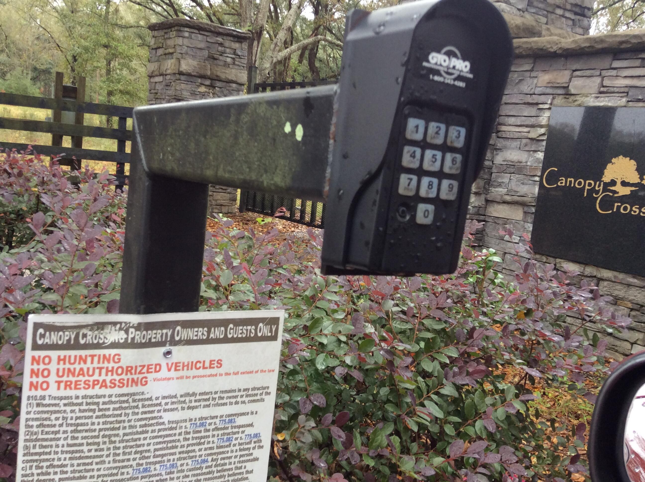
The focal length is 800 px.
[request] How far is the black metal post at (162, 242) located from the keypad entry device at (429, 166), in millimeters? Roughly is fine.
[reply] Around 208 mm.
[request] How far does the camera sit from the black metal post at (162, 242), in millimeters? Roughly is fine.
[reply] Around 590 mm.
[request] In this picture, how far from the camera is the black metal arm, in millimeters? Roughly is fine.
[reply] Around 556 mm.
